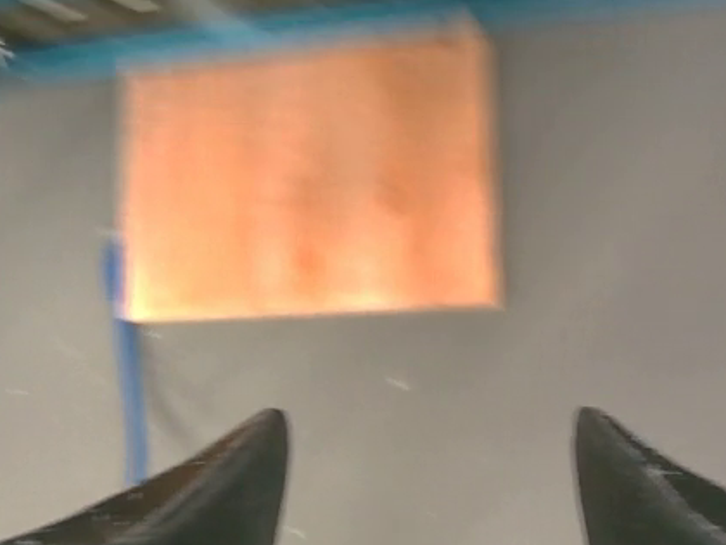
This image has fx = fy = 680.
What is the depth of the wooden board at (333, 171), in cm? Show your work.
Real size ≈ 22.4 cm
Endpoints: (123, 183), (492, 163)
Size in the image = sqrt((492 - 123)^2 + (183 - 163)^2) = 370 px
Distance from the camera = focal length * real size / size in the image = 680 * 22.4 / 370 = 41.2 cm
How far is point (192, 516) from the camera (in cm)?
9.0
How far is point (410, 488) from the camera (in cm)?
39.2
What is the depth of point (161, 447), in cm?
40.5
